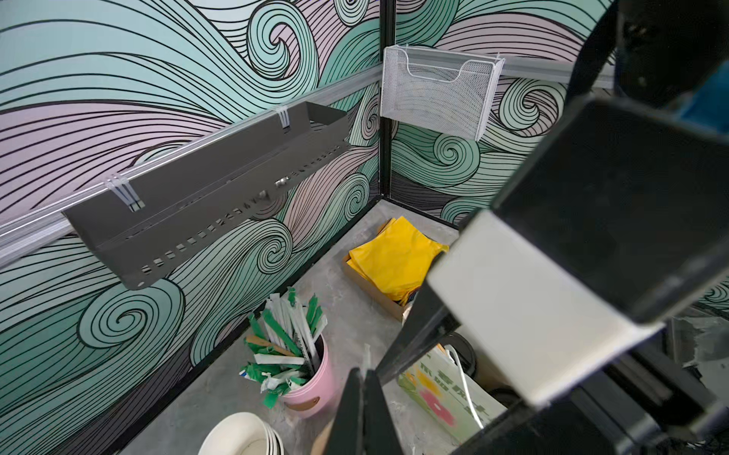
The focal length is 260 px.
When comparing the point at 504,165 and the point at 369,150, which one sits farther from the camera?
the point at 369,150

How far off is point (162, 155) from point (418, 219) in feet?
2.19

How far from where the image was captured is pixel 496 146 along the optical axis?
672 millimetres

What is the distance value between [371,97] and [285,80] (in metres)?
0.31

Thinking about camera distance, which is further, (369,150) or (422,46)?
(369,150)

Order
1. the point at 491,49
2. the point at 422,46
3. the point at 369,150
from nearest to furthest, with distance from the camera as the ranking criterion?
the point at 491,49 → the point at 422,46 → the point at 369,150

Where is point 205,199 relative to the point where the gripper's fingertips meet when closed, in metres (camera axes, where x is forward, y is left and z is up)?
(0.213, 0.185, 0.090)

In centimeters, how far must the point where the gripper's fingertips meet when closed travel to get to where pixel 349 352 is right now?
50.2

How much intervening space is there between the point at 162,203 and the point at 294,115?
27.3 centimetres

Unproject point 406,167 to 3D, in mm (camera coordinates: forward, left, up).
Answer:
(873, -162, 213)

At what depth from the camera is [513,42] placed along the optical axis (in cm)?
53.8

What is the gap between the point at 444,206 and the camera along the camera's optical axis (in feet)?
2.85

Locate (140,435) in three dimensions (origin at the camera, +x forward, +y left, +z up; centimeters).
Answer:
(47.5, 40.9, -35.1)

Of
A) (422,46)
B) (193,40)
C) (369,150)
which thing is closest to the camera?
(193,40)

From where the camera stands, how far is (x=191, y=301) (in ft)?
1.72

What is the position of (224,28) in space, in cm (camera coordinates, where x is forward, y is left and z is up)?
(39.3, 20.8, 29.6)

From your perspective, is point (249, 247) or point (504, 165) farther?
point (504, 165)

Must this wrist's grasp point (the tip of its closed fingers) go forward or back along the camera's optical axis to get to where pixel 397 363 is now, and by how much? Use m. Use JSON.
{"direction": "forward", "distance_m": 0.039}

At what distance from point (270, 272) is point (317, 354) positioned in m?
0.29

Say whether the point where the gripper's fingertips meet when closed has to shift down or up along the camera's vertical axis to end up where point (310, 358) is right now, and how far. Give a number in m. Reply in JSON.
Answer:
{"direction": "down", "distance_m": 0.151}

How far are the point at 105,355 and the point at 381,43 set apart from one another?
0.86 meters

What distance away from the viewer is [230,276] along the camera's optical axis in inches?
22.71

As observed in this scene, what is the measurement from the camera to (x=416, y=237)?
71.0cm

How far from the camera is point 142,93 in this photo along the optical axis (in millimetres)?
346

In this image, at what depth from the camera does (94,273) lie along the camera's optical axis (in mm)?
379

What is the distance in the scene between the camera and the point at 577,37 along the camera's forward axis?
48.0 centimetres

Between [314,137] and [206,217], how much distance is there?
0.20 metres
